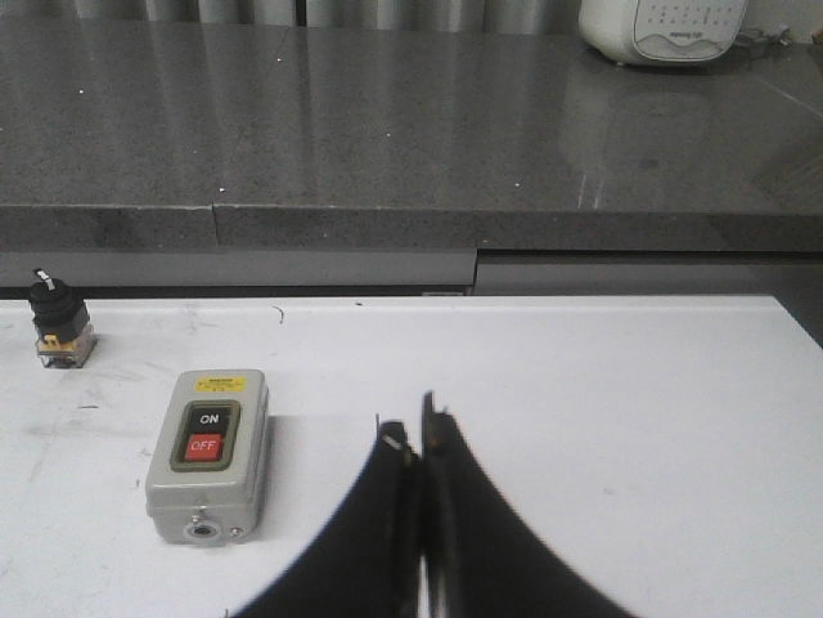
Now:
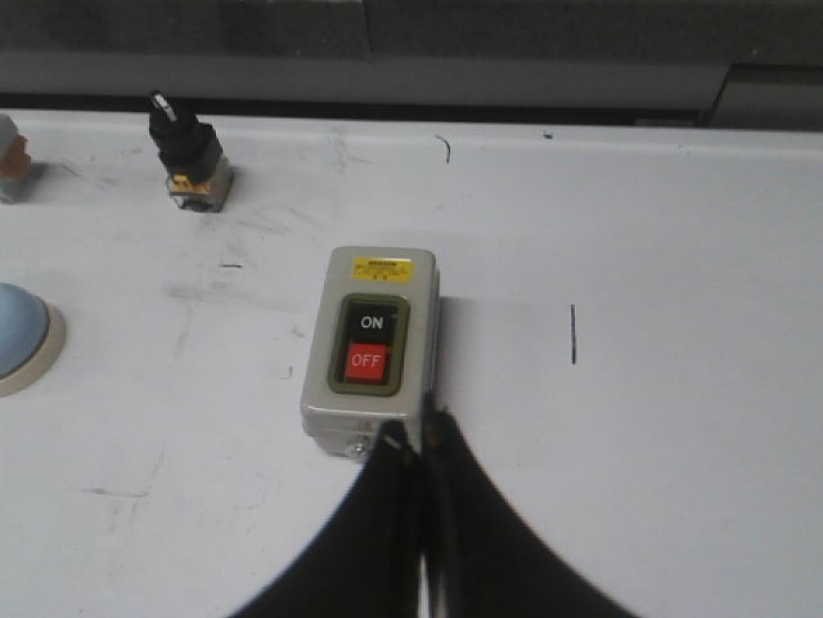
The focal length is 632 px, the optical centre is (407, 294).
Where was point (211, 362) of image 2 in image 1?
[64, 482]
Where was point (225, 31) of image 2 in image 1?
[100, 229]
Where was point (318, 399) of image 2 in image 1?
[160, 478]
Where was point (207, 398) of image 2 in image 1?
[59, 511]
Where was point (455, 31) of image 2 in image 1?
[281, 228]
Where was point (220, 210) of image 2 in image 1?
[82, 366]
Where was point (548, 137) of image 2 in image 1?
[358, 304]
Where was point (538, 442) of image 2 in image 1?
hidden
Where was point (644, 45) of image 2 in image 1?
[414, 237]
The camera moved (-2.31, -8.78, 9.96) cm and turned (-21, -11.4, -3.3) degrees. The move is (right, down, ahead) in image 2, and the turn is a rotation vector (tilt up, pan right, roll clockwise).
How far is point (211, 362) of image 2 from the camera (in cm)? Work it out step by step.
Match in image 1: (64, 482)
Lens distortion: small
With the camera's turn undone = (64, 482) rotated by (21, 11.4, 3.3) degrees = (219, 225)
Disparity in y = 225 − 362 = -137 px
Pixels from centre = 225 − 294 = -69 px
Depth = (focal length × move down − pixels from centre × move ahead) / disparity = (632 × (-8.78) − (-69) × 9.96) / (-137) = (-5548.96 − (-687.24)) / (-137) = -4861.72 / (-137) = 35.5 cm
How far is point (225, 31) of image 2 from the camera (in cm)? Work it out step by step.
Match in image 1: (100, 229)
Lens distortion: small
With the camera's turn undone = (100, 229) rotated by (21, 11.4, 3.3) degrees = (230, -27)
Disparity in y = -27 − 31 = -58 px
Pixels from centre = -27 − 294 = -321 px
Depth = (focal length × move down − pixels from centre × move ahead) / disparity = (632 × (-8.78) − (-321) × 9.96) / (-58) = (-5548.96 − (-3197.16)) / (-58) = -2351.8 / (-58) = 40.5 cm
